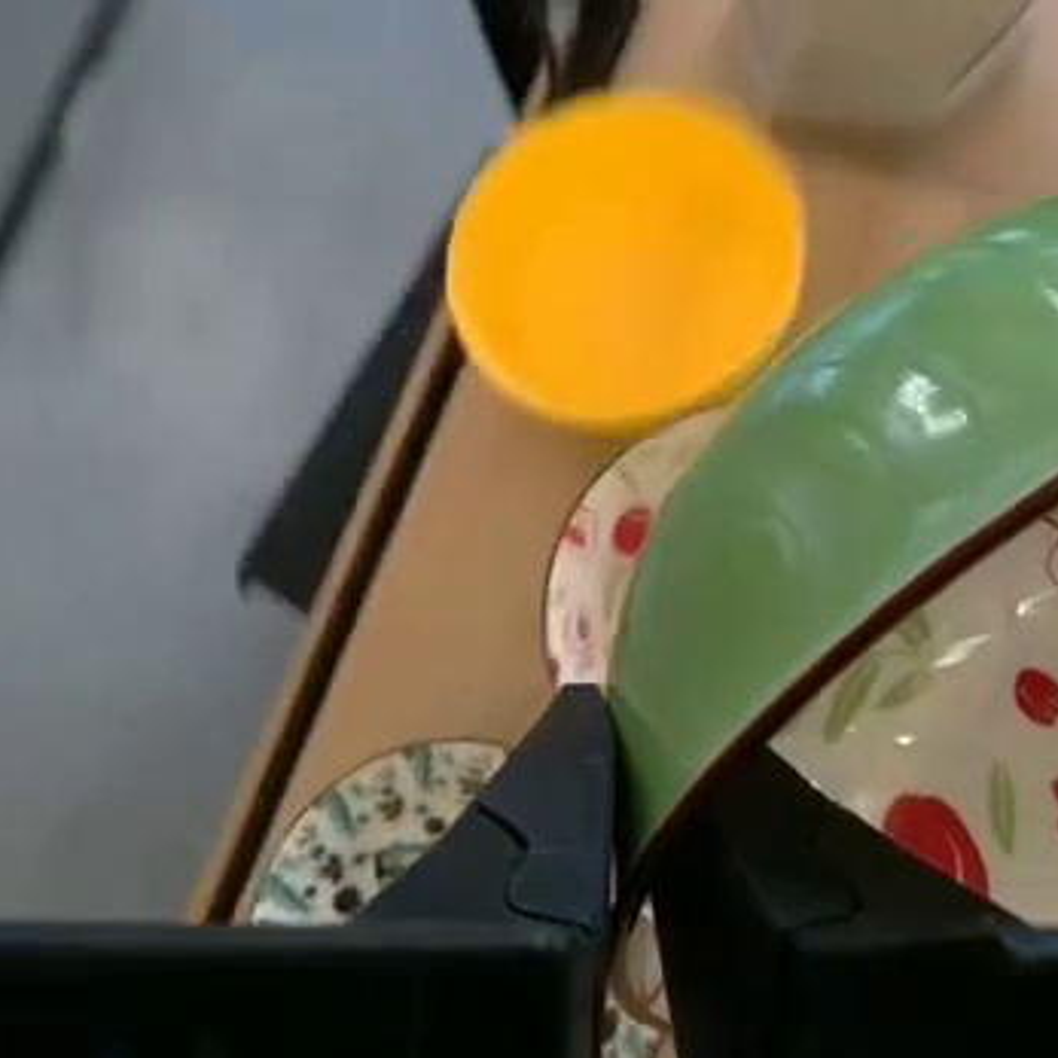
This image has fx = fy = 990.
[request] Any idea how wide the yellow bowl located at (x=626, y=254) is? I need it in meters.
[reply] I'd put it at 0.120 meters.
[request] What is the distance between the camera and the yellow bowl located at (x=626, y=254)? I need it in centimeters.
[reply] Its depth is about 35.4 centimeters.
